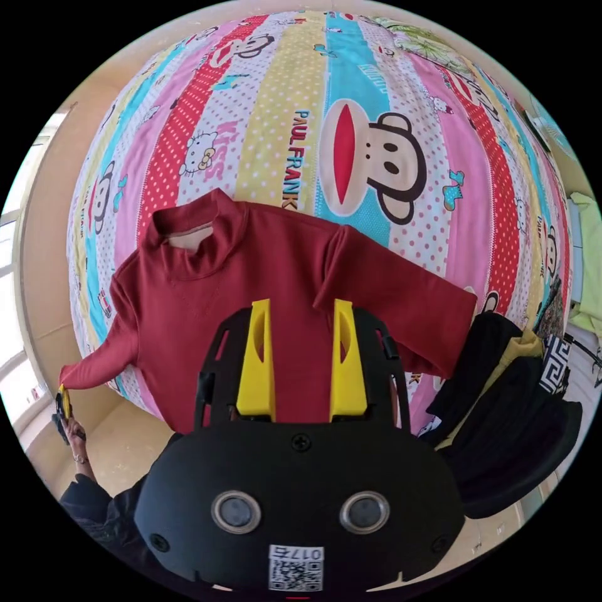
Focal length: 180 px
how far away is the surface at (158, 211) from the camera in this shot
Report lengths in cm. Use a full sentence.
Answer: From the viewpoint of this photo, the surface at (158, 211) is 21.0cm away.
Please report the distance between the lens and the surface at (350, 214). Report lengths in cm. Use a full sentence.
Answer: From the viewpoint of this photo, the surface at (350, 214) is 22.4cm away.
Guess how far the surface at (189, 168) is from the lens. Report lengths in cm. Use a full sentence.
Answer: In camera coordinates, the surface at (189, 168) has a depth of 21.1cm.
Estimate the real-world distance between the surface at (158, 211) and the surface at (306, 377). Report lengths in cm. Use a full sentence.
Answer: The actual distance between the surface at (158, 211) and the surface at (306, 377) is close to 37.7cm.
Along the viewing direction, how far away is the surface at (393, 182), in cm? Use a full sentence.
Answer: The surface at (393, 182) sits 20.4cm from the camera.
Tell me how far into the scene the surface at (170, 280) sits, measured from the camera. Report lengths in cm. Use a full sentence.
Answer: Looking through the camera, the surface at (170, 280) is about 25.0cm away.
Find the distance between the surface at (306, 377) and the camera. Report lengths in cm. Use a full sentence.
Answer: The distance from the camera to the surface at (306, 377) is 27.3cm.
The surface at (348, 184) is how far from the camera, in cm? Use a full sentence.
Answer: The surface at (348, 184) has a depth from the camera of 21.0cm.
